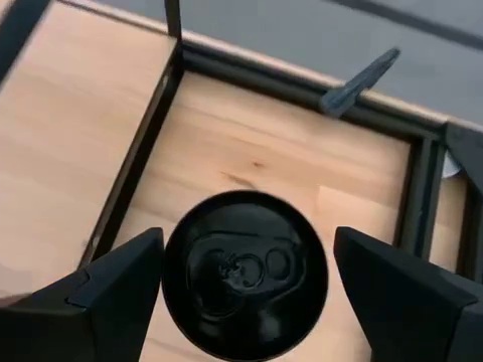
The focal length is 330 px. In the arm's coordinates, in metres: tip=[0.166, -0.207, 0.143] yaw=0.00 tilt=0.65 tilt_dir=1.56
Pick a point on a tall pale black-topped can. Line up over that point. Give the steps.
Tall pale black-topped can: at (240, 274)
Where the gripper would land: (254, 237)
Offset right in the picture: about -0.005 m
Offset up in the picture: about -0.011 m
Picture right, in the arm's axes = (cos(yaw), sin(yaw)) = (cos(0.00), sin(0.00)) = (1.000, 0.000)
Picture up, in the arm's axes = (-sin(yaw), cos(yaw)) = (0.000, 1.000)
Move = offset right * picture right + offset up * picture up = -0.005 * (1.000, 0.000) + (-0.011) * (0.000, 1.000) = (-0.005, -0.011) m
Goal = tip + move = (0.166, -0.207) + (-0.005, -0.011) = (0.161, -0.218) m
Length of the move = sqrt((-0.005)^2 + (-0.011)^2) = 0.012 m
Lined up to begin with (within 0.02 m)? 0.012 < 0.02, so yes
